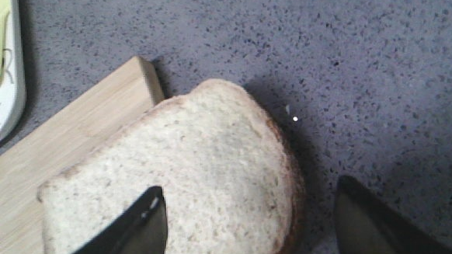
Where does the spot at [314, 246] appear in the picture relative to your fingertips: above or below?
Below.

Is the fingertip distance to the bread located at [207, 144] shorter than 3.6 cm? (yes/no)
No.

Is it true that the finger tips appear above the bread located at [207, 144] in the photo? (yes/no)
No.

